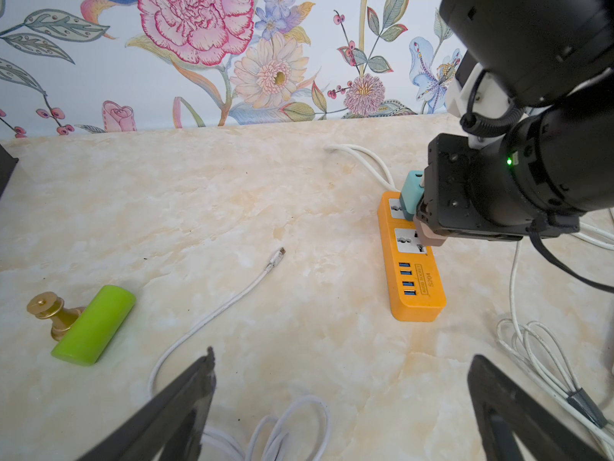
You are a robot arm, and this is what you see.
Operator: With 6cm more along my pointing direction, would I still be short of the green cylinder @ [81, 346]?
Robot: Yes
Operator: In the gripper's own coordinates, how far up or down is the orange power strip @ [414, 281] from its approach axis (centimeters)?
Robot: 8.0cm down
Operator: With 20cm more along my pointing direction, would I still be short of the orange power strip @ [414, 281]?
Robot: No
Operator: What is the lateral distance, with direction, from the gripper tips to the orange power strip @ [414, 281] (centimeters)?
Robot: 7.3cm to the right
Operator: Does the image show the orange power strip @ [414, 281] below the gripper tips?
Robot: No
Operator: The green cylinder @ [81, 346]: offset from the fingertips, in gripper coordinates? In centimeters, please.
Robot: 20.8cm to the left / 8.6cm down / 8.0cm forward
